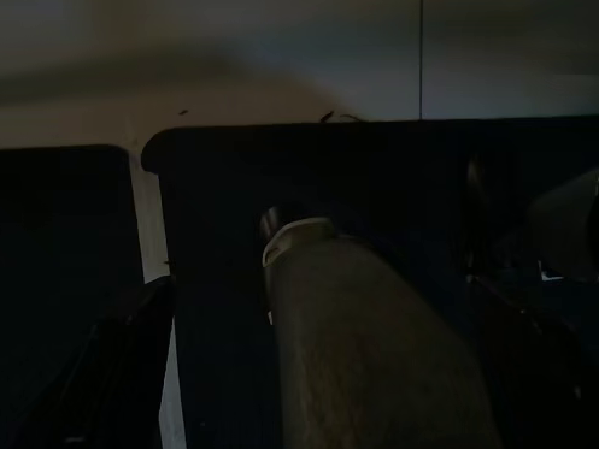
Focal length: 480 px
Distance of the spot at pixel <435, 407> from the lens? -> ~0.11 m
Distance of the spot at pixel <461, 177> from the lens? -> ~0.63 m
Distance of the spot at pixel <192, 243> from the lens? -> ~0.60 m
Distance of the dark mat seen at <27, 320> from the lens? -> ~0.58 m
Distance of the spot at pixel <27, 88> from the lens? -> ~0.57 m
Distance of the spot at pixel <430, 92> from the lens? -> ~0.63 m
is the spot at pixel <174, 161> further away than 0.3 m from cam
Answer yes or no. -> yes
